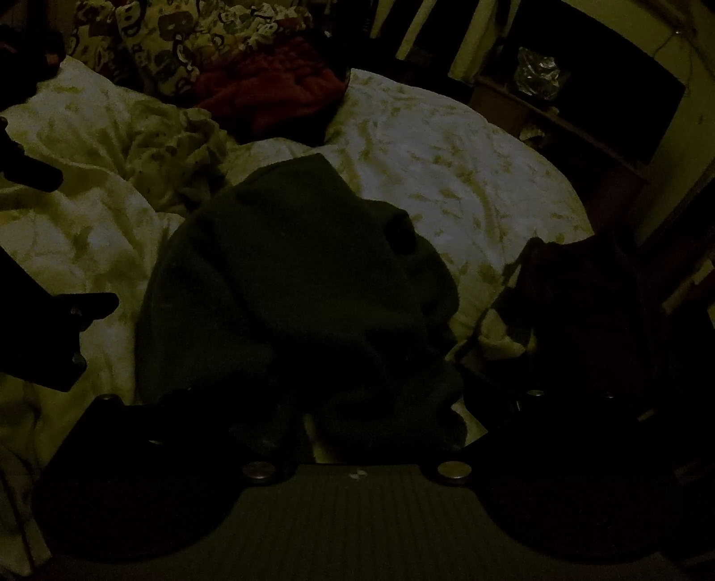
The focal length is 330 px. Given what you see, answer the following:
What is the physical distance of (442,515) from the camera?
0.152 ft

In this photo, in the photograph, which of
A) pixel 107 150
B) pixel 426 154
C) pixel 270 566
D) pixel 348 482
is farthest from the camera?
pixel 426 154

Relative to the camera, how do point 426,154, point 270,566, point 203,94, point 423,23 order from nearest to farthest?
point 270,566 → point 203,94 → point 426,154 → point 423,23

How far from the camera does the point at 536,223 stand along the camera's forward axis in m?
0.524

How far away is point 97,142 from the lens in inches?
10.57

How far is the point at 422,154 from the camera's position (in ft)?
2.065

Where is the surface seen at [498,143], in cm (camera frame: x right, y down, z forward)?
(34.3, -36.4, 71.7)

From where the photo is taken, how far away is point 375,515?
0.048 meters

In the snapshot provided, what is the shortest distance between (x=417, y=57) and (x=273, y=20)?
136.5cm

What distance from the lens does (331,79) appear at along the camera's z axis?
0.509 m

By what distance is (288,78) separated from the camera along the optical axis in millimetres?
456

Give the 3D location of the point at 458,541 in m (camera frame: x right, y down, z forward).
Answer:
(0.016, 0.039, 0.040)

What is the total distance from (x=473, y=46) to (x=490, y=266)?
5.163 feet

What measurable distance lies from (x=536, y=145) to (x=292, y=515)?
6.395ft

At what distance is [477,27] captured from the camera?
1215mm

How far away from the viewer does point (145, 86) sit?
1.154 feet

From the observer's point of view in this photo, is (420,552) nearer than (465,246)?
Yes

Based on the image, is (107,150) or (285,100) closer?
(107,150)

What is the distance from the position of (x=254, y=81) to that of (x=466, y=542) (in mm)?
578

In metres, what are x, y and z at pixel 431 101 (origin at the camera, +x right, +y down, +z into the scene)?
(0.205, -0.532, 0.816)

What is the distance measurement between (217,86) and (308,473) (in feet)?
1.826

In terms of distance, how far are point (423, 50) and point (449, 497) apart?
1.934 metres

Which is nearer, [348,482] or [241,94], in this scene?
[348,482]
